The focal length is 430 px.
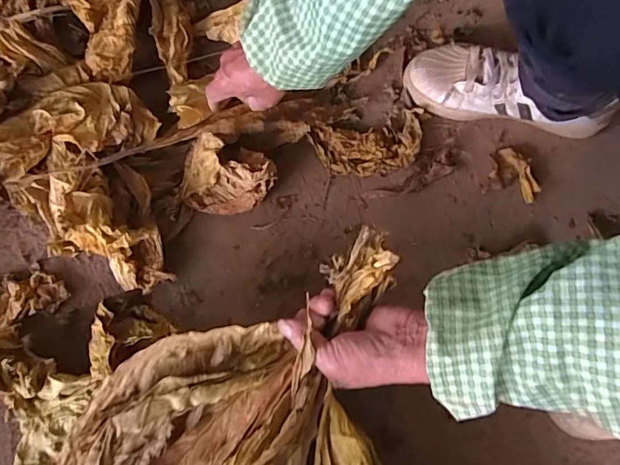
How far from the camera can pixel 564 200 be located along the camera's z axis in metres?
0.541

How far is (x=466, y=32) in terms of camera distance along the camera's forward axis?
0.581 meters

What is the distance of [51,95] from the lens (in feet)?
1.575

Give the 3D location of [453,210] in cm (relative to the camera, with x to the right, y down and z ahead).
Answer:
(16.7, -2.5, 52.3)

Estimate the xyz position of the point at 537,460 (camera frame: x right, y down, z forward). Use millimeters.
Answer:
(232, 234, 464)

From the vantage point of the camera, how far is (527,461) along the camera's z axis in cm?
46.3

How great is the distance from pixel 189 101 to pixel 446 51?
1.030 ft

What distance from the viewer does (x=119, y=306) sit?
0.398 m

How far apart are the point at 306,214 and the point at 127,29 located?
302 mm

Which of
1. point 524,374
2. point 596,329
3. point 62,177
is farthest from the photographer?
point 62,177

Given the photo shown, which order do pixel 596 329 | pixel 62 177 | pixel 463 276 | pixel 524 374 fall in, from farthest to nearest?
pixel 62 177
pixel 463 276
pixel 524 374
pixel 596 329

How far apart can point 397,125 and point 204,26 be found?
279mm

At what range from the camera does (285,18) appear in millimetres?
348

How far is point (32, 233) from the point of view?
493 mm

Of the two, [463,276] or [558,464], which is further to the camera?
[558,464]

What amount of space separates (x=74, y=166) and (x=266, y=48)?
25.4 cm

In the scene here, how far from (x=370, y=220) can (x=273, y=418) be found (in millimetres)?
261

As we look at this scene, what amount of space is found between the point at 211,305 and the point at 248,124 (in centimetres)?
20.8

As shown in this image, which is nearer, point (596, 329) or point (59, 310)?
point (596, 329)

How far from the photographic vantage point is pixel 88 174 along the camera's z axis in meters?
0.461

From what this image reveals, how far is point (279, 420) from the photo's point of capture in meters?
0.332

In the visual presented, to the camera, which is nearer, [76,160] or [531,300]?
[531,300]

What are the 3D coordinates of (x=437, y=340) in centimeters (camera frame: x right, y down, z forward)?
(8.4, 7.2, 29.6)
